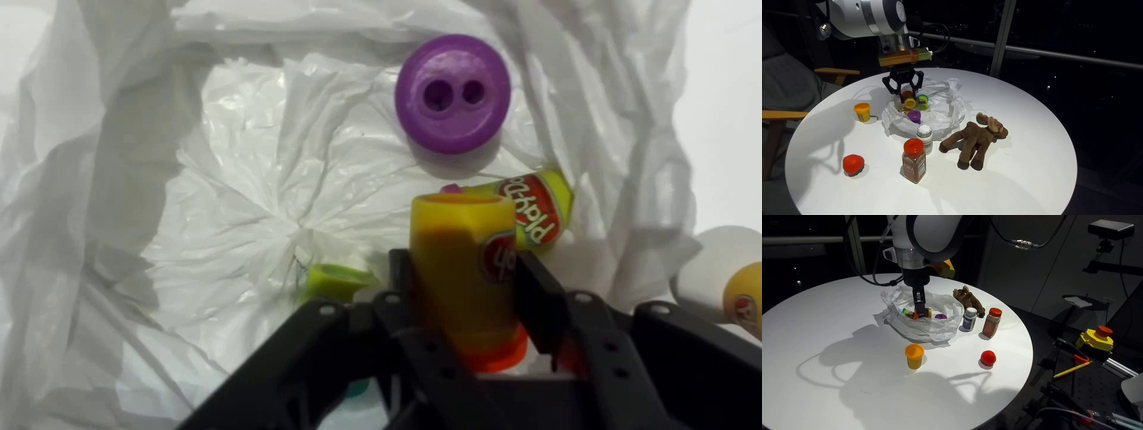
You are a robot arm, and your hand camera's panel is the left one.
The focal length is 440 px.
**Question:** Determine the distance from the pink-lidded cup @ (538, 209) to the yellow cup @ (455, 256). Use centimeters. Answer in JSON.
**Answer:** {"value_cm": 6.3}

**Question:** Determine the physical width of the purple cup @ (452, 123). Use centimeters. Answer in JSON.
**Answer:** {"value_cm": 4.4}

**Question:** How far is the green cup @ (335, 284) from where the picture was taken (centimeters)? Answer in JSON.
**Answer:** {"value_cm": 20.9}

